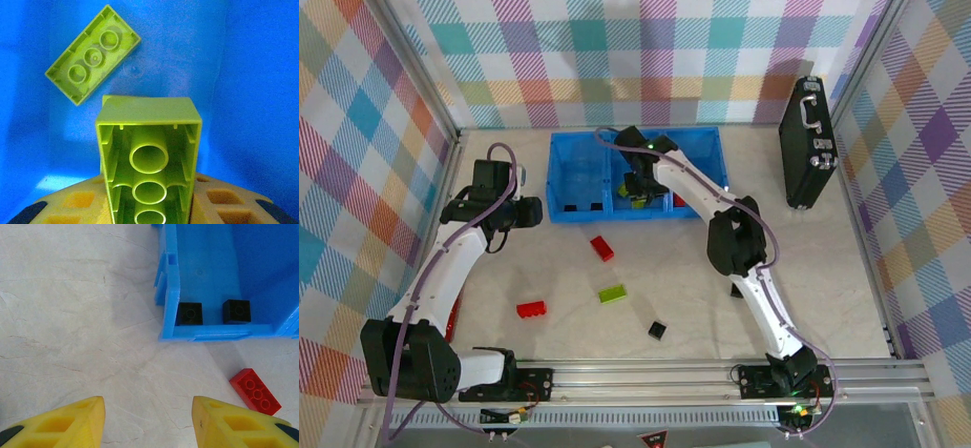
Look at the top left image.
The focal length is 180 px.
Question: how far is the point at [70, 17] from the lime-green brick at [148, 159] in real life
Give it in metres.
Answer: 0.119 metres.

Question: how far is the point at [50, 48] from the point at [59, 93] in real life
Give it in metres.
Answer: 0.034 metres.

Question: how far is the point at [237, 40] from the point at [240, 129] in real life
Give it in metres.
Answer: 0.056 metres.

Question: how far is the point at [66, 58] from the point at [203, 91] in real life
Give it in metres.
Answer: 0.103 metres.

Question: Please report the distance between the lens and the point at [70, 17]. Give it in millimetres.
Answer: 132 millimetres.

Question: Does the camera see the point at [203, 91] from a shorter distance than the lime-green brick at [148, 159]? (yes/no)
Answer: No.

